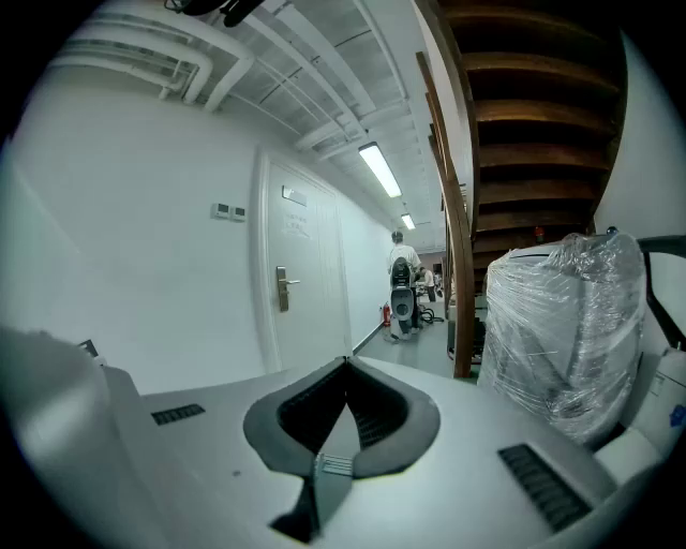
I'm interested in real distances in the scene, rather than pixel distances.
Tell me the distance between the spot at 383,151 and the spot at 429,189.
~151.7 centimetres
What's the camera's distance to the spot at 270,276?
Approximately 127.5 centimetres.
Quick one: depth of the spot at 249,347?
104.1 centimetres or so.
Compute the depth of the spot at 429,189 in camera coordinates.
The spot at 429,189 sits about 296.6 centimetres away.
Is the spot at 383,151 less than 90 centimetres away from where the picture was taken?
no
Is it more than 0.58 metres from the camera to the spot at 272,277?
yes
